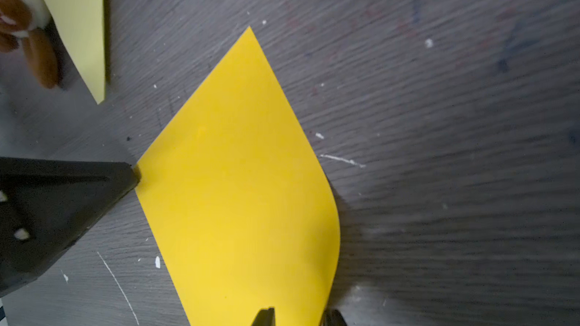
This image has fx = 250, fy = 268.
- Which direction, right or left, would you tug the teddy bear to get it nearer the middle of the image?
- right
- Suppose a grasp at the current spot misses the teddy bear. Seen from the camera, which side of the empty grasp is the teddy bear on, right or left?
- left
